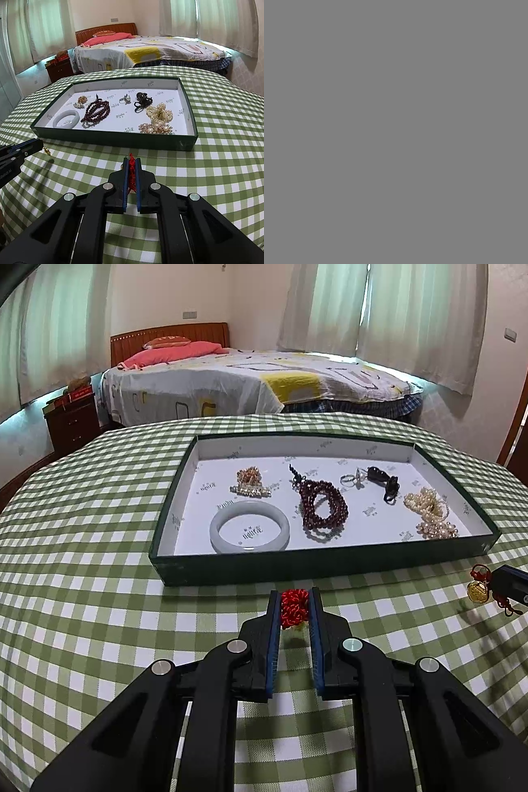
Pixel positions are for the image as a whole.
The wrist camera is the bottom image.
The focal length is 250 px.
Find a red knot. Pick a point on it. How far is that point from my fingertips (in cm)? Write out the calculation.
Where the fingertips would meet: at (294, 600), depth ≈ 13.1 cm
Red knot: at (294, 608), depth ≈ 12.2 cm
Forward = object depth − fingertip depth = 12.2 − 13.1 = -0.9 cm
Right of the fingertips ≈ 0.0 cm
Down from the fingertips ≈ 0.2 cm
Distance = √(forward² + right² + down²) = √((-0.9)² + 0.0² + 0.2²) = 0.9 cm
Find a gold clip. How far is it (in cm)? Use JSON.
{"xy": [250, 481], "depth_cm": 26.7}
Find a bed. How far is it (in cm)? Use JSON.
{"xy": [251, 382], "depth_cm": 53.7}
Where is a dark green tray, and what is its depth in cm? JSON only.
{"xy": [312, 563], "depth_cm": 17.3}
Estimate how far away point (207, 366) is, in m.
0.678
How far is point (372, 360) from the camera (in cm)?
143.6
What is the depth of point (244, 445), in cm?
31.2
